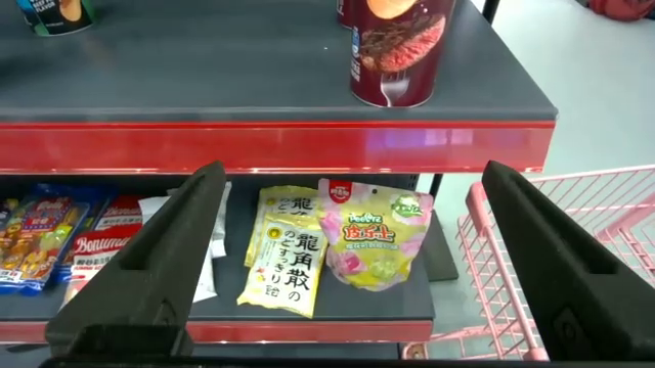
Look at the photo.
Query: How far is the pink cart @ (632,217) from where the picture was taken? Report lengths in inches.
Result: ~22.3 inches
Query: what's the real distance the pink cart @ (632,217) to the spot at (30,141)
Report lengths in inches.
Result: ~31.8 inches
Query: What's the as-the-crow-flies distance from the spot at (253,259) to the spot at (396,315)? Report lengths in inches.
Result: ~10.7 inches
